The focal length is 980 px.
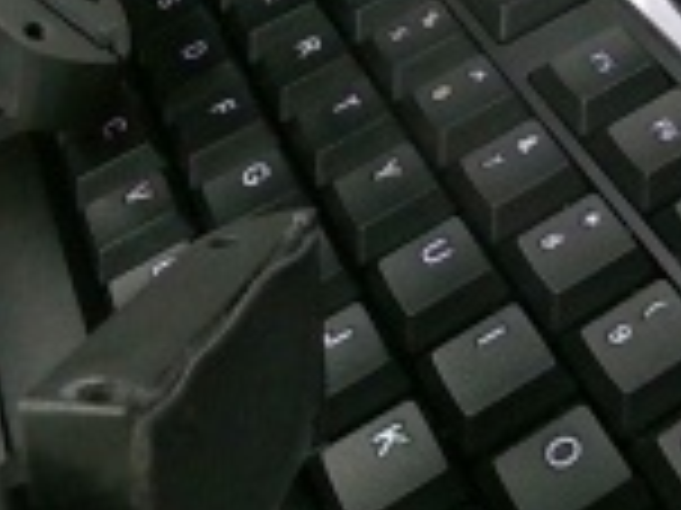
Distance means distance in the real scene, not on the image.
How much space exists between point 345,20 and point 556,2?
42 millimetres

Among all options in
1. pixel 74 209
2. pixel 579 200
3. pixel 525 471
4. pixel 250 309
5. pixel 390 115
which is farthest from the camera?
pixel 74 209

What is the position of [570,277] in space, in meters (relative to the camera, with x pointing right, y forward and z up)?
(0.033, 0.137, -0.003)

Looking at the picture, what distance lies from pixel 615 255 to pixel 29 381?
0.091 meters

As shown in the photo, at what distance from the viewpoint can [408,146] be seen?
163 mm

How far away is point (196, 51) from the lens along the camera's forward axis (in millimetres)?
197

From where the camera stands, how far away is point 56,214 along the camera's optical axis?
0.186 m

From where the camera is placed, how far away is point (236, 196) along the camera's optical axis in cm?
17.1

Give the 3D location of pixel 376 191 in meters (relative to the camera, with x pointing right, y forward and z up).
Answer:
(0.006, 0.160, 0.010)

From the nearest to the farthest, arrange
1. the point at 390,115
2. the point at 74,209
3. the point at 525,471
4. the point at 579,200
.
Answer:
the point at 525,471 → the point at 579,200 → the point at 390,115 → the point at 74,209

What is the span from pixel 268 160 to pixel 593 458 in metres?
0.079

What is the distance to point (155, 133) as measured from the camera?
193 mm

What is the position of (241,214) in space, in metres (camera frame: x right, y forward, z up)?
(-0.015, 0.169, 0.007)

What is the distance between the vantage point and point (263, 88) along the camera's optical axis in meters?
0.190

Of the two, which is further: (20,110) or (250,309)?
(20,110)

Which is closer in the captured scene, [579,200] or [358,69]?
[579,200]

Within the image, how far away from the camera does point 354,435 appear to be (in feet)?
0.449

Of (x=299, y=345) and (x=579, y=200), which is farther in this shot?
(x=579, y=200)

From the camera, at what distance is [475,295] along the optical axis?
0.473ft

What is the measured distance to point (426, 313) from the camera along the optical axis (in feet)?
0.473

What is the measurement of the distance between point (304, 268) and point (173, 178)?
0.346ft

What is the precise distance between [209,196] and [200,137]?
0.015 metres

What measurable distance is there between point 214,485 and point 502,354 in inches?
2.75
